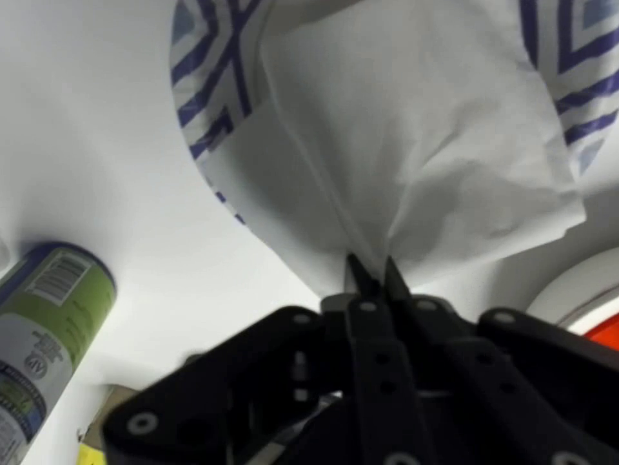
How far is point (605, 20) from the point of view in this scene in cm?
16.6

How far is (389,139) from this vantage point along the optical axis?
163 mm

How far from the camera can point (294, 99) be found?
0.532 ft

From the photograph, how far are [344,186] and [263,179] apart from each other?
30mm

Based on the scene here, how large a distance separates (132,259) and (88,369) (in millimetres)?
91

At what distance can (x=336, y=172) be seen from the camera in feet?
0.529

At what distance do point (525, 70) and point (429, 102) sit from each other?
0.034 meters

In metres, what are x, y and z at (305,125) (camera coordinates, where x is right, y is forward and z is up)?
(-0.002, 0.162, 0.037)

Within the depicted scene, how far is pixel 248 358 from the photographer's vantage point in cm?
10.3

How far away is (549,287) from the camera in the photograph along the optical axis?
9.31 inches

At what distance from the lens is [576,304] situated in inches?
7.24

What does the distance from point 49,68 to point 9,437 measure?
0.144 m

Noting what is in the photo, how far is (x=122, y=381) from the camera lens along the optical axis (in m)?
0.284

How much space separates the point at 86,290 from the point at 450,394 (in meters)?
0.181

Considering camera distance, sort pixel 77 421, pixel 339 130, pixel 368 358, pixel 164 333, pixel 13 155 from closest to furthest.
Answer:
1. pixel 368 358
2. pixel 339 130
3. pixel 13 155
4. pixel 164 333
5. pixel 77 421

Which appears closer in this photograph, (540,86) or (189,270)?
(540,86)

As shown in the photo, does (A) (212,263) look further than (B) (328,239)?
Yes

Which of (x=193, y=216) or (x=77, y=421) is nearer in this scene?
(x=193, y=216)

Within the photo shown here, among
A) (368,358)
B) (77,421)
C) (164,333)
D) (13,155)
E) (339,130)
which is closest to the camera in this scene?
(368,358)

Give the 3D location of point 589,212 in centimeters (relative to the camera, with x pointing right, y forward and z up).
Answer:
(12.8, 22.5, 0.9)

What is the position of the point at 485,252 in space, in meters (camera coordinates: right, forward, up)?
(0.061, 0.167, -0.007)

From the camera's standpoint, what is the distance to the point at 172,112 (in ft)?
0.662

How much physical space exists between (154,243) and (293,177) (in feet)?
0.337
